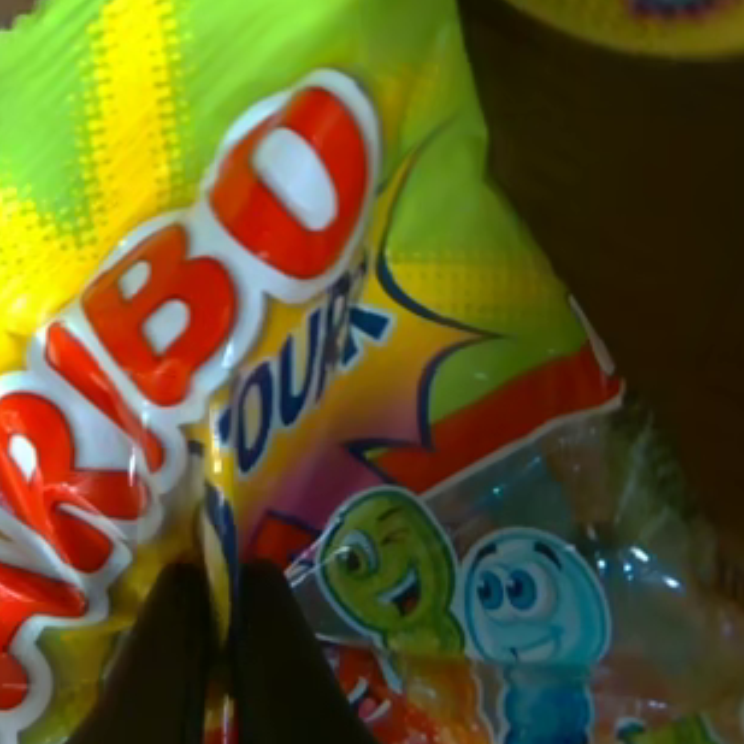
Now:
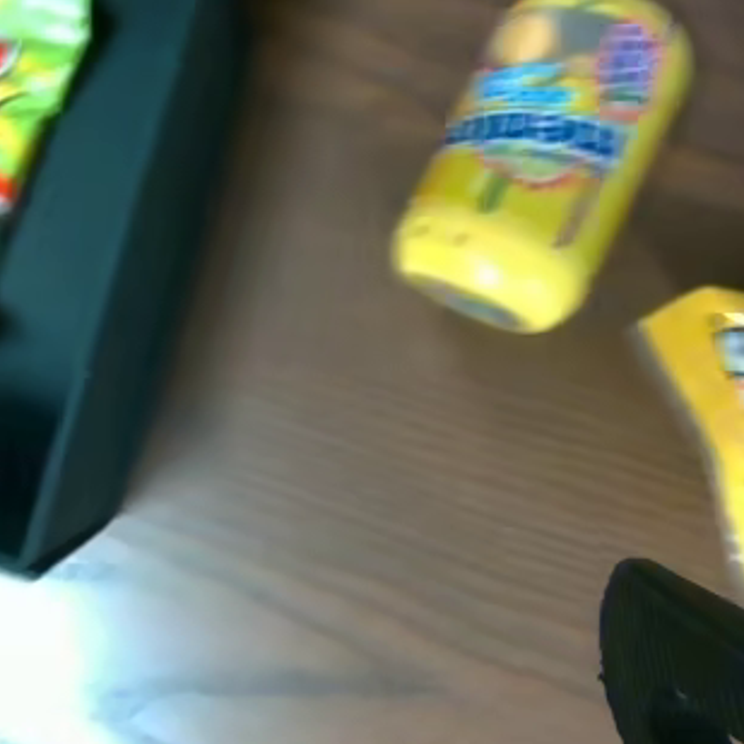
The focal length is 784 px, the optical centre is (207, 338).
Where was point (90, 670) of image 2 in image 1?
out of view
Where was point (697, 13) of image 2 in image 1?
out of view
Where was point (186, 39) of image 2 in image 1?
out of view
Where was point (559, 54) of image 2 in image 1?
out of view
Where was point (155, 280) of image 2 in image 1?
out of view
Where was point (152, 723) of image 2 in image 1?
out of view
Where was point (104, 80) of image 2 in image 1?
out of view
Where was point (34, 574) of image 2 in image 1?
out of view
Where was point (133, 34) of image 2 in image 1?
out of view
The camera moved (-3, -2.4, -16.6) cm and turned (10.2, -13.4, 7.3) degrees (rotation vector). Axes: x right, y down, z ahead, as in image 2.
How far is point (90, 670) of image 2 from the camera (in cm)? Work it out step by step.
Same point in image 1: out of view, so can't triangulate
Depth by eye ≈ 27.7 cm
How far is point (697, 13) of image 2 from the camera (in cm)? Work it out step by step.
Same point in image 1: out of view, so can't triangulate
Depth by eye ≈ 26.2 cm
